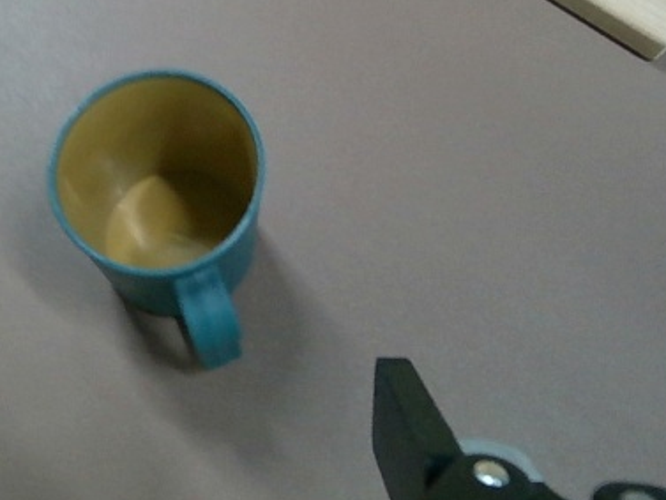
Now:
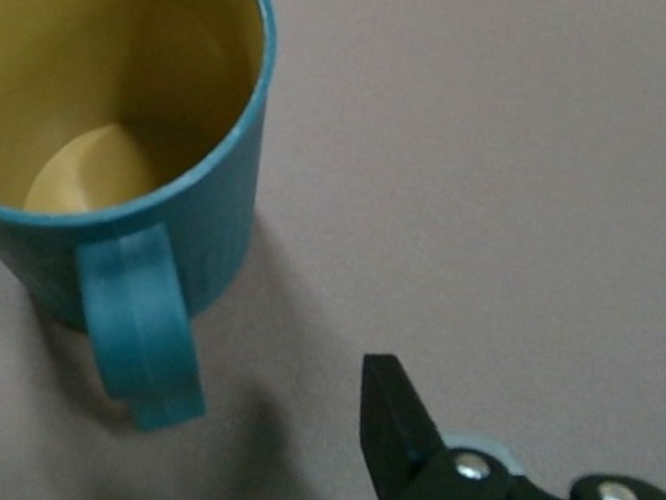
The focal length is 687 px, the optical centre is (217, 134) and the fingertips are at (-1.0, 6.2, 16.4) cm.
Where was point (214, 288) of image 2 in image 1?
[237, 279]
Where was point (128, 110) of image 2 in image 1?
[163, 166]
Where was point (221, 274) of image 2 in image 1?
[241, 272]
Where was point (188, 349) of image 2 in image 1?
[236, 328]
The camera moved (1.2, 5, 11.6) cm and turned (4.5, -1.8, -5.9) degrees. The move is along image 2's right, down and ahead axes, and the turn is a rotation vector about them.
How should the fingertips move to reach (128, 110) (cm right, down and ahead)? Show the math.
Match in image 1: (163, 166)
Lens distortion: small
Without the rotation = (163, 166) rotated by (-4.5, 1.8, 5.9) degrees = (179, 216)
Disparity in y = 216 - 110 = 106 px
Pixels from centre = 216 - 134 = 82 px
Depth = (focal length × move down - pixels from centre × move ahead) / disparity = (687 × 5 - 82 × 11.6) / 106 = (3435 - 951.2) / 106 = 2483.8 / 106 = 23.4 cm
Right of the camera = (x - centre x) × depth / focal length = (128 - 217) × 23.4 / 687 = -3.0 cm
Down from the camera = (y - centre y) × depth / focal length = (110 - 134) × 23.4 / 687 = -0.8 cm
Offset = (right, down, depth) - fingertips = (-3.0, -0.8, 23.4) - (-1.0, 6.2, 16.4) = (-2.0, -7.0, 7.0) cm
Is that point where the fingertips would close? no
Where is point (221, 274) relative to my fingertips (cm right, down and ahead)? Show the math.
Match in image 1: (241, 272)
Lens distortion: small
Without the rotation = (241, 272) rotated by (-4.5, 1.8, 5.9) degrees = (246, 332)
Disparity in y = 332 - 274 = 58 px
Pixels from centre = 332 - 134 = 198 px
Depth = (focal length × move down - pixels from centre × move ahead) / disparity = (687 × 5 - 198 × 11.6) / 58 = (3435 - 2296.8) / 58 = 1138.2 / 58 = 19.6 cm
Right of the camera = (x - centre x) × depth / focal length = (221 - 217) × 19.6 / 687 = 0.1 cm
Down from the camera = (y - centre y) × depth / focal length = (274 - 134) × 19.6 / 687 = 4.0 cm
Offset = (right, down, depth) - fingertips = (0.1, 4.0, 19.6) - (-1.0, 6.2, 16.4) = (1.1, -2.2, 3.2) cm
Is that point where the fingertips would close? no
